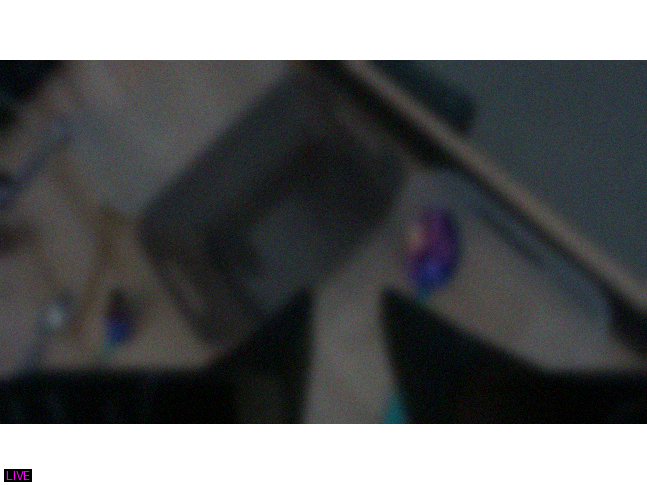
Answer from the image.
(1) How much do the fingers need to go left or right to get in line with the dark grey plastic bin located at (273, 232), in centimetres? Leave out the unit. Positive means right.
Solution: -5.8
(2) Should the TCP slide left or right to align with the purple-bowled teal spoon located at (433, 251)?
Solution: right
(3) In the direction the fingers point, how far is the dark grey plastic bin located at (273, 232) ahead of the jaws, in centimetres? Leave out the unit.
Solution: 21.4
